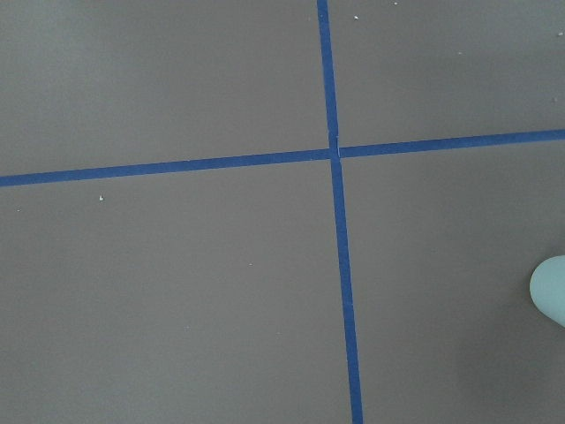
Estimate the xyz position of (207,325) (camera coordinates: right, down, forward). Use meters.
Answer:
(-0.071, 0.106, 0.388)

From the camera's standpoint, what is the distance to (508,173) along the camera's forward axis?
14.94 inches

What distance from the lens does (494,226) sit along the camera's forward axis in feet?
1.243

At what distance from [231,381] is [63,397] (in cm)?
16.4

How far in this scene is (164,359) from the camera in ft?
1.277

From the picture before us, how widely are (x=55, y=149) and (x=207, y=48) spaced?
0.584ft

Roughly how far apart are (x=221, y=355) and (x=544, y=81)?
1.300ft

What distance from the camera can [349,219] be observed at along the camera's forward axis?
1.262ft

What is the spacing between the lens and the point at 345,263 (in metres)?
0.384

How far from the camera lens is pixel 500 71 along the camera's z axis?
382mm

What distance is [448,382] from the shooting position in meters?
0.378

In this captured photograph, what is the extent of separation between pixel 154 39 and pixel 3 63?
0.502 ft

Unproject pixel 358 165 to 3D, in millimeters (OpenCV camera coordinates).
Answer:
(72, -45, 385)

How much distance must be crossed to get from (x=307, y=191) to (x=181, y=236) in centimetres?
12.8

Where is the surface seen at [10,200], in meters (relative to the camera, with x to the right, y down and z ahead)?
(-0.266, -0.013, 0.399)

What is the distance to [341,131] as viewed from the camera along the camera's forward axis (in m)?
0.387

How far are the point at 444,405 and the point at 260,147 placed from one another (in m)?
0.294

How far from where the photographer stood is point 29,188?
1.306 ft
